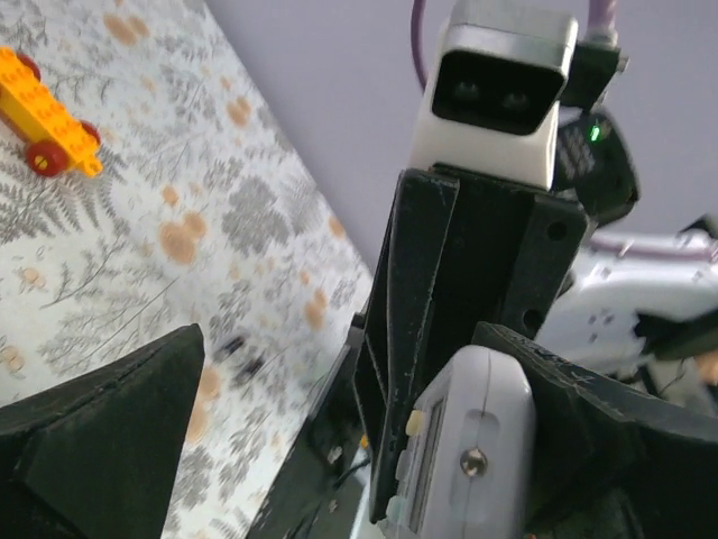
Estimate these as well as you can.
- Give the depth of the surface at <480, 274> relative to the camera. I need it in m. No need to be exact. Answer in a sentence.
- The camera sees the surface at <480, 274> at a depth of 0.20 m.
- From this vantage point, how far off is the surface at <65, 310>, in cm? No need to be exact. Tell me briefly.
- The surface at <65, 310> sits 35 cm from the camera.
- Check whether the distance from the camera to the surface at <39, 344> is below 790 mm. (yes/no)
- yes
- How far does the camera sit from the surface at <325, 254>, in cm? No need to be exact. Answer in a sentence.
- The z-distance from the camera to the surface at <325, 254> is 74 cm.
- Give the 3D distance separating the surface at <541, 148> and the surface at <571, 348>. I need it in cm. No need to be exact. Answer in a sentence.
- The direct distance between the surface at <541, 148> and the surface at <571, 348> works out to 35 cm.
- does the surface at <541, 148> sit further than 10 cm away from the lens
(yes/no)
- yes
